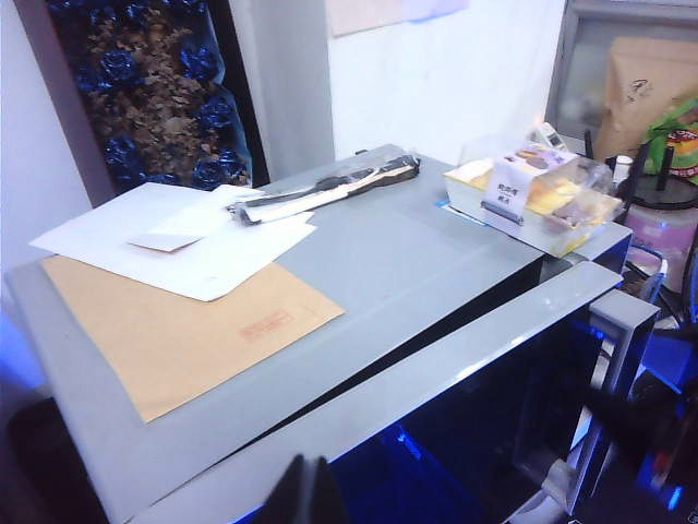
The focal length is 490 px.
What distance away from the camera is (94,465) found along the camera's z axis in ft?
0.85

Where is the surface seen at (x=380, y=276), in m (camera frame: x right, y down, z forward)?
(0.017, 0.011, 0.391)

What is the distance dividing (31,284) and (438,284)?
0.32 meters

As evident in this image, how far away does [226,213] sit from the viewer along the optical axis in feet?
1.58

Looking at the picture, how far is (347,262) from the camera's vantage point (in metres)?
0.41

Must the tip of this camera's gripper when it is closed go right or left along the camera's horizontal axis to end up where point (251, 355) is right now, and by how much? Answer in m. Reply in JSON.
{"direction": "left", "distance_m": 0.060}

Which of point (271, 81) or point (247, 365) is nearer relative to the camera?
point (247, 365)

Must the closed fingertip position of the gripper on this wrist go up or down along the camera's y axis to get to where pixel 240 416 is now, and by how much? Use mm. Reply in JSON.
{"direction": "down", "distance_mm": 48}

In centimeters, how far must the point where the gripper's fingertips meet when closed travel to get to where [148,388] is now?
23.8

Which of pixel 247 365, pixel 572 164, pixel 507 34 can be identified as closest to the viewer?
pixel 247 365

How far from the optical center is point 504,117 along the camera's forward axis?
1.01m

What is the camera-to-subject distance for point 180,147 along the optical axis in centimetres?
64.9

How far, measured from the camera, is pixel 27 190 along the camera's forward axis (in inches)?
26.29

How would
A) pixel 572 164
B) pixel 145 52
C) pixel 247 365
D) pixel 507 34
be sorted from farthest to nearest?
pixel 507 34
pixel 145 52
pixel 572 164
pixel 247 365

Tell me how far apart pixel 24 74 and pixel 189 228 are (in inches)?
13.81

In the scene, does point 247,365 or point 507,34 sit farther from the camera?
point 507,34

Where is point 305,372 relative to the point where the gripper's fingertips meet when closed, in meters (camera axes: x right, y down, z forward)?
(-0.023, 0.030, 0.211)

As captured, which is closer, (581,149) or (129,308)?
(129,308)

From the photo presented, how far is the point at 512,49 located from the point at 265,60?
1.545ft

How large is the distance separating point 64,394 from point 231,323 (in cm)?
10.6

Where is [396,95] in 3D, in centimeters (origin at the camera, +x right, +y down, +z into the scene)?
(6.1, -26.7, 79.0)

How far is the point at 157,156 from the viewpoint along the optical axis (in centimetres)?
63.7

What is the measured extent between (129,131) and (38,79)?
128 mm

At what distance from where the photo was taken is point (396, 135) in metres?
0.83

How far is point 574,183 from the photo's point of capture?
1.353ft

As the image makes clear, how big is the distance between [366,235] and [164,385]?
0.22 metres

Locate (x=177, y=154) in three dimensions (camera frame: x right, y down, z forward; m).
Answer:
(-0.236, -0.142, 0.648)
